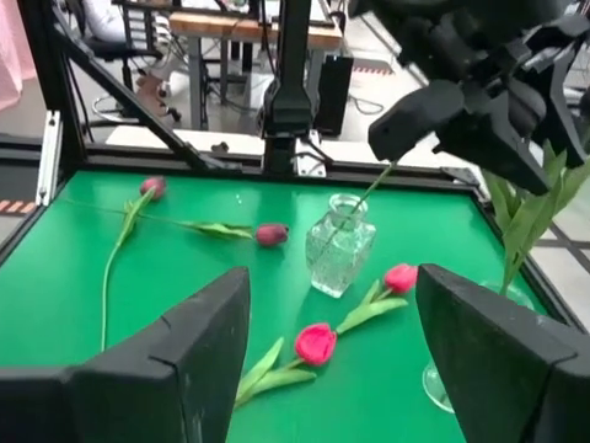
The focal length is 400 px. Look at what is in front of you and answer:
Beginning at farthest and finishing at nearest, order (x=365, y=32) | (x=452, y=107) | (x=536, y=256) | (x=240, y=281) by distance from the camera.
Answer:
(x=365, y=32)
(x=536, y=256)
(x=452, y=107)
(x=240, y=281)

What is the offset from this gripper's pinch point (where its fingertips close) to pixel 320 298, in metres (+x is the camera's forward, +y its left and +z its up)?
(0.402, -0.023, -0.080)

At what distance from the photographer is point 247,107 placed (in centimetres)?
270.5

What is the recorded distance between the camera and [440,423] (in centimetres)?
39.7

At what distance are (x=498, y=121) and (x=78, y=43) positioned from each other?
587 millimetres

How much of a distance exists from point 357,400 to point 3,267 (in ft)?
1.505

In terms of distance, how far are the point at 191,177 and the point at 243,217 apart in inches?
5.75

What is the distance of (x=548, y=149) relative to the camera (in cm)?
30.5

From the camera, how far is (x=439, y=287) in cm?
9.0

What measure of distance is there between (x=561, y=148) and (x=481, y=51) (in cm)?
9.8

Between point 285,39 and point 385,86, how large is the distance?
3.303m

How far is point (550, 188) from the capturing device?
0.928ft

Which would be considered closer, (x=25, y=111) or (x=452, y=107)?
(x=452, y=107)

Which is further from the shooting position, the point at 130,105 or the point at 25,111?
the point at 25,111

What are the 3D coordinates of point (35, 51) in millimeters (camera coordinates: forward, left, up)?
(568, 378, 248)

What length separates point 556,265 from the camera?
190.7 centimetres

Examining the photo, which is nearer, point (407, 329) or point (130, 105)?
point (407, 329)

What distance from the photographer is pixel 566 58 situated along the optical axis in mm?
287

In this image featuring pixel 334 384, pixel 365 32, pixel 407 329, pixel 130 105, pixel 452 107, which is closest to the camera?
pixel 452 107

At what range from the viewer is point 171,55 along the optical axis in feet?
7.731

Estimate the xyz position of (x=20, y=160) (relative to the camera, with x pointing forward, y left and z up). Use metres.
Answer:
(0.679, 0.477, 0.105)

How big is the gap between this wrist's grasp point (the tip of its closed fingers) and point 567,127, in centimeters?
27.4

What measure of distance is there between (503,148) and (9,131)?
291.7 centimetres

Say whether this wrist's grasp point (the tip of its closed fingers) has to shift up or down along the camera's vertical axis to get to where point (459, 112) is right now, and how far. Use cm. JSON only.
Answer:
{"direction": "up", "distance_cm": 8.8}

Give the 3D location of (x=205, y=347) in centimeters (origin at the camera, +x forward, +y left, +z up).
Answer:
(7.2, 1.6, -2.3)

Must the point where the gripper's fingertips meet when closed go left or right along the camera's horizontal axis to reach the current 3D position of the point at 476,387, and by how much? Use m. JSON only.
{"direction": "right", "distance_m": 0.026}

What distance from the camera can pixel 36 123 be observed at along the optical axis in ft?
8.297
